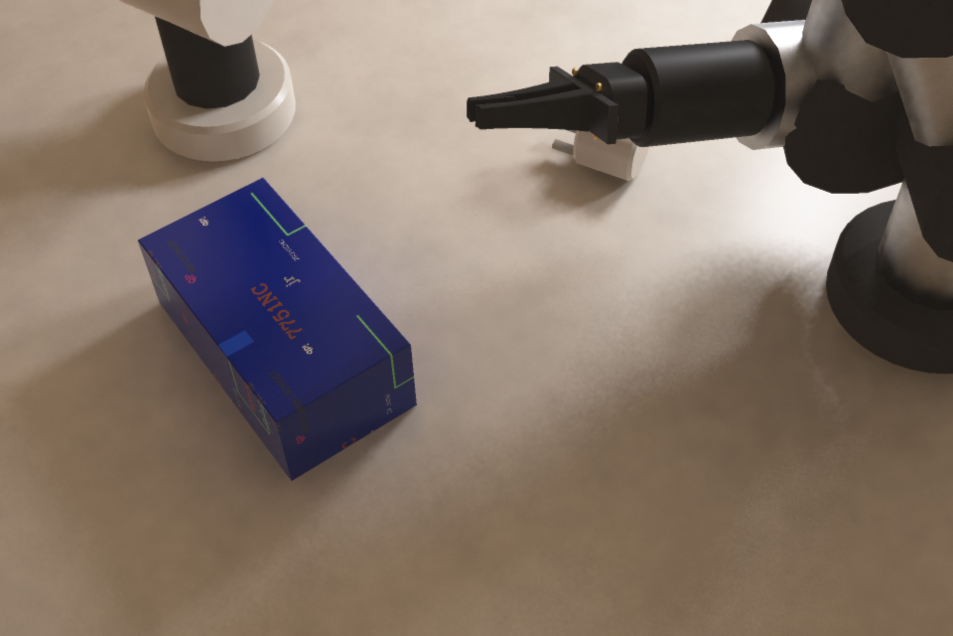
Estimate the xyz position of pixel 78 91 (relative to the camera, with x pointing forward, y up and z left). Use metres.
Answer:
(0.964, 0.177, 0.312)

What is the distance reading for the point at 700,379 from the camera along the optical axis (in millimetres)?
786

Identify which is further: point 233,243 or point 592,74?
point 233,243

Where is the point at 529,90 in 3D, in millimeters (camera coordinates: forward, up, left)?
(702, 130, -30)

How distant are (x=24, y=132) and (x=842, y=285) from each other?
2.004 ft

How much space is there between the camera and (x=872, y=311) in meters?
0.774

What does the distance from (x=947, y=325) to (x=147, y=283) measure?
52.6 cm

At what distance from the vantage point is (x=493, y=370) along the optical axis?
31.20 inches

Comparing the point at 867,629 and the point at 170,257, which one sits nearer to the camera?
the point at 867,629

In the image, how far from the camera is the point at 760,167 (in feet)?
2.957

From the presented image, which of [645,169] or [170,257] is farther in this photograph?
[645,169]

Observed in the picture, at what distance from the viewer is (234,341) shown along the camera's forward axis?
0.728 meters

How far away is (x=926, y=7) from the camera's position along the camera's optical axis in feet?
1.865

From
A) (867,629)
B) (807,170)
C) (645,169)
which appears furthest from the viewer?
(645,169)

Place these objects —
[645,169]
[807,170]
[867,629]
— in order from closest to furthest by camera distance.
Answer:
[867,629], [807,170], [645,169]

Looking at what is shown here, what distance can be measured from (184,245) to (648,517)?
0.333m

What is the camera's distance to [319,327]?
28.87 inches

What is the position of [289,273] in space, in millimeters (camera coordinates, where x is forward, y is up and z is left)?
(760, 27, 116)

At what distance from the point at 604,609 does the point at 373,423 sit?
7.11 inches

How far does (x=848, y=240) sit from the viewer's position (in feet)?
2.655

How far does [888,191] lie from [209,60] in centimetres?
49.4

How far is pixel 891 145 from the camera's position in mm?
736

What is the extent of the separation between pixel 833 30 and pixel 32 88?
2.045 feet
